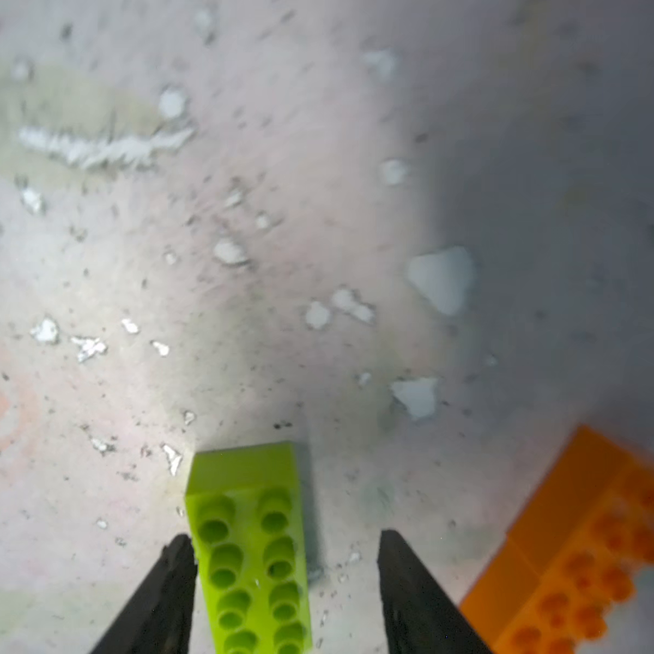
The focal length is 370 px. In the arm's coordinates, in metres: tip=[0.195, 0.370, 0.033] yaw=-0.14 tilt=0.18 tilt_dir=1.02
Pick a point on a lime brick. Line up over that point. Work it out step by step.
Lime brick: pixel (253, 543)
Where the gripper would land: (278, 539)
Error right in the picture ≈ -0.007 m
Error up in the picture ≈ -0.002 m
Picture right, in the arm's axes = (cos(yaw), sin(yaw)) = (cos(-0.14), sin(-0.14)) = (0.990, -0.140)
Picture up, in the arm's axes = (-sin(yaw), cos(yaw)) = (0.140, 0.990)
Move = error right × picture right + error up × picture up = -0.007 × (0.990, -0.140) + (-0.002) × (0.140, 0.990) = (-0.007, -0.001) m
New position = tip + move = (0.195, 0.370) + (-0.007, -0.001) = (0.188, 0.369) m
Length of the move = √((-0.007)² + (-0.001)²) = 0.007 m
Already lined up (within 0.02 m)? 0.007 < 0.02, so yes
